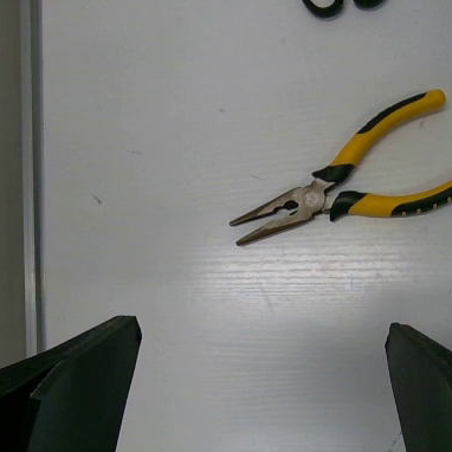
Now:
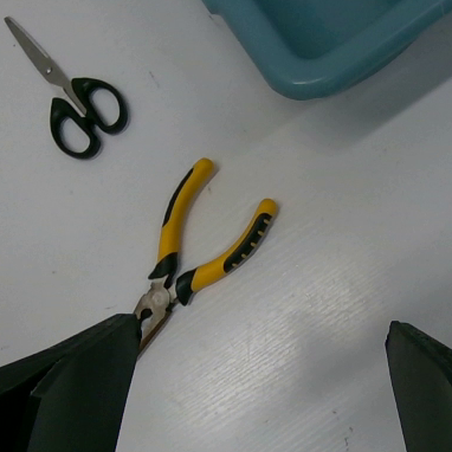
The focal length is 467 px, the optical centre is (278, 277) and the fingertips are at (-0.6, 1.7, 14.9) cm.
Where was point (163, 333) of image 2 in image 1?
[294, 232]
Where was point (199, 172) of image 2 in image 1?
[427, 102]
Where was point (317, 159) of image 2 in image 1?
out of view
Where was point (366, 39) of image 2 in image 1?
out of view
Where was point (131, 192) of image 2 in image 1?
[344, 79]
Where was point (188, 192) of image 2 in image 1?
[403, 115]
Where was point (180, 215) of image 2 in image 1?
[380, 133]
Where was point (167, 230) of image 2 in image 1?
[359, 140]
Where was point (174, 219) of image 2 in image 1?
[373, 134]
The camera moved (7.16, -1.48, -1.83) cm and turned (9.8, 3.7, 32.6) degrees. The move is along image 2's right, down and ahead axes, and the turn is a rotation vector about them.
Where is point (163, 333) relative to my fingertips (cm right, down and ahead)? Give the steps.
In image 1: (294, 232)
Lens distortion: small
Corrected for the turn = (294, 232) rotated by (-9.8, -3.7, -32.6) degrees = (261, 315)
Shift in x = 261 - 163 = 98 px
Pixels from centre = 261 - 278 = -17 px
Depth = (focal length × move right - pixels from centre × move ahead) / shift = (467 × 7.16 - (-17) × (-1.83)) / 98 = (3343.72 - 31.11) / 98 = 3312.61 / 98 = 33.8 cm
Right of the camera = (x - centre x) × depth / focal length = (163 - 278) × 33.8 / 467 = -8.3 cm
Down from the camera = (y - centre y) × depth / focal length = (333 - 277) × 33.8 / 467 = 4.1 cm
From the fingertips = (right, down, depth) - fingertips = (-8.3, 4.1, 33.8) - (-0.6, 1.7, 14.9) = (-7.7, 2.4, 18.9) cm
Between the fingers? no
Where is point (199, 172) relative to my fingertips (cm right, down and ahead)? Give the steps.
In image 1: (427, 102)
Lens distortion: small
Corrected for the turn = (427, 102) rotated by (-9.8, -3.7, -32.6) degrees = (301, 146)
Shift in x = 301 - 199 = 102 px
Pixels from centre = 301 - 278 = 23 px
Depth = (focal length × move right - pixels from centre × move ahead) / shift = (467 × 7.16 - 23 × (-1.83)) / 102 = (3343.72 - (-42.09)) / 102 = 3385.81 / 102 = 33.2 cm
Right of the camera = (x - centre x) × depth / focal length = (199 - 278) × 33.2 / 467 = -5.6 cm
Down from the camera = (y - centre y) × depth / focal length = (172 - 277) × 33.2 / 467 = -7.5 cm
From the fingertips = (right, down, depth) - fingertips = (-5.6, -7.5, 33.2) - (-0.6, 1.7, 14.9) = (-5.0, -9.2, 18.3) cm
Between the fingers? no
